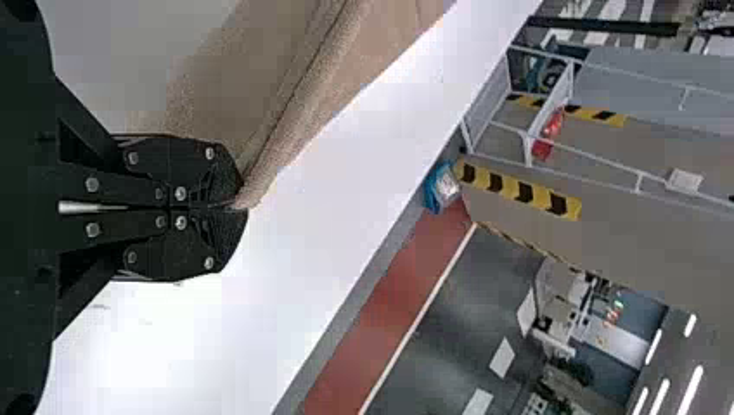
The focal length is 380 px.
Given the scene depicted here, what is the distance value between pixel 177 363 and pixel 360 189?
0.290m

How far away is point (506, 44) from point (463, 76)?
0.473 feet

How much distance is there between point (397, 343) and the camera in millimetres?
2852

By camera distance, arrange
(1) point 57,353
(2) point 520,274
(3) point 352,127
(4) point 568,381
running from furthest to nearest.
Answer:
(4) point 568,381, (2) point 520,274, (3) point 352,127, (1) point 57,353

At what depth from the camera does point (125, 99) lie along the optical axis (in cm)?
26.7

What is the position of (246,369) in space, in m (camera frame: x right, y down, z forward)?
(-0.157, 0.203, 0.465)

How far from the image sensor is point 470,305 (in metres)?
3.964

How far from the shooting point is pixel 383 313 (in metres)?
2.500

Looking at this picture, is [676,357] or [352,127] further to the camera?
[676,357]

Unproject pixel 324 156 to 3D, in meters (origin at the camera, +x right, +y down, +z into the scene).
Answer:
(-0.056, -0.057, 0.437)

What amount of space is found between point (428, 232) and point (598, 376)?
459.55 inches

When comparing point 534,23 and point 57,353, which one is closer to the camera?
point 57,353

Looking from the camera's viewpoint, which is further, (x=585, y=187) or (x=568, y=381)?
(x=568, y=381)

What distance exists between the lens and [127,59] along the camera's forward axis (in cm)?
25.9

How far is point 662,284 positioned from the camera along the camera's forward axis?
7.013ft

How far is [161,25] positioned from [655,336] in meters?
13.160

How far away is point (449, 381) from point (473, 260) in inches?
70.33

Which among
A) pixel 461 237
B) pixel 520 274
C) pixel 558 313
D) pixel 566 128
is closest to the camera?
pixel 566 128

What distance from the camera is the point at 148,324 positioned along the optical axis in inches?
13.49

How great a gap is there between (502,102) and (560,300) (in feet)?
20.892

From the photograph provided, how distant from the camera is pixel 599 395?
11350mm

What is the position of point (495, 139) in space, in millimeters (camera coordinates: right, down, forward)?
(798, -433, 2429)

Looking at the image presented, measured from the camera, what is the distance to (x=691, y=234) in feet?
5.802
